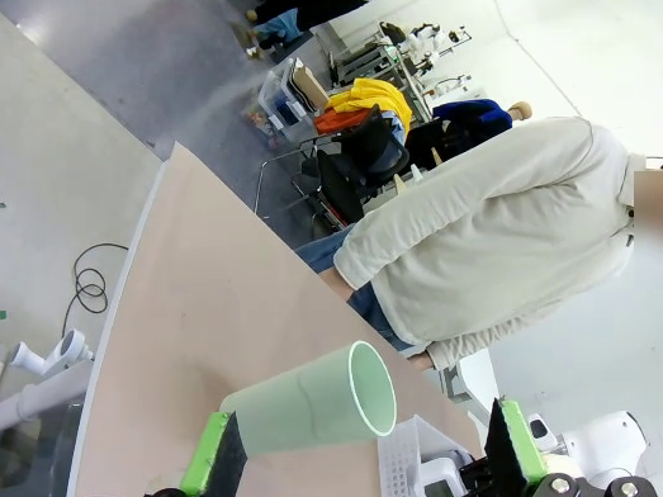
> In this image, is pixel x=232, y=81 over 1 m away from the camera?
yes
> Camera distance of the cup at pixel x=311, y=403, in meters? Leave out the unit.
0.372
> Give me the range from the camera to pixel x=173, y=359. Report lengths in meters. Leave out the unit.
0.412
